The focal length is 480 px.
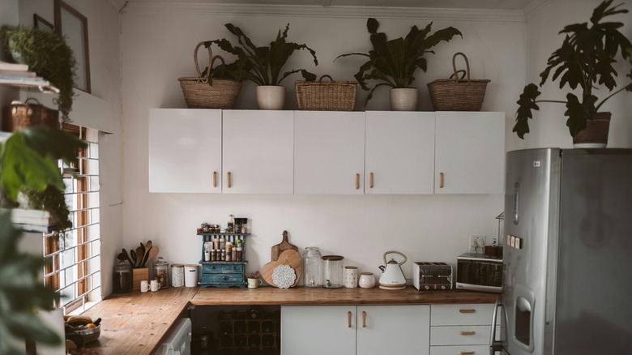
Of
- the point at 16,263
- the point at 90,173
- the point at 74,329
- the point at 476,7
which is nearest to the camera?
the point at 16,263

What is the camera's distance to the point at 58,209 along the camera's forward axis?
180cm

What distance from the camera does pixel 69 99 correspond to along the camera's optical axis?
6.26 feet

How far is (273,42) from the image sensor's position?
3.46m

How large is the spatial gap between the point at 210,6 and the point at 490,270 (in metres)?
2.86

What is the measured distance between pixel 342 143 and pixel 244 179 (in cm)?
74

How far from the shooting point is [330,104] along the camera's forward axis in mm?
3414

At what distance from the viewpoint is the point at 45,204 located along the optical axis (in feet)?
5.71

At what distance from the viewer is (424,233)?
3779 mm

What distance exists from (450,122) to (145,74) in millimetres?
2311

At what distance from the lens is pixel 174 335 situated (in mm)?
2705

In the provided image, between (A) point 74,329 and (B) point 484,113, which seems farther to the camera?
(B) point 484,113

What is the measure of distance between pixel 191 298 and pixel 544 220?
227 centimetres

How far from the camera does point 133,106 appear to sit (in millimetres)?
3633

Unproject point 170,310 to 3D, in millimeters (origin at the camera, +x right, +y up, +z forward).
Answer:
(-914, -838, 2988)

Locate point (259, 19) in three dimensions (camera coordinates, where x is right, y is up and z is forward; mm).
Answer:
(-432, 1209, 3646)

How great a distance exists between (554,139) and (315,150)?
5.50ft

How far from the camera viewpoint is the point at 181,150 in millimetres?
3359

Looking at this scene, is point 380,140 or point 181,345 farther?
point 380,140

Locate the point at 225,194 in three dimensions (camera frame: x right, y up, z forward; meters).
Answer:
(-0.70, -0.13, 3.68)

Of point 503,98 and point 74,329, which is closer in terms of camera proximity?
point 74,329

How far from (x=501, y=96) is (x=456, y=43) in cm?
56

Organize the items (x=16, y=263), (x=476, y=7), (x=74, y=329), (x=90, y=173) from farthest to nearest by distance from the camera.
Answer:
(x=476, y=7) → (x=90, y=173) → (x=74, y=329) → (x=16, y=263)
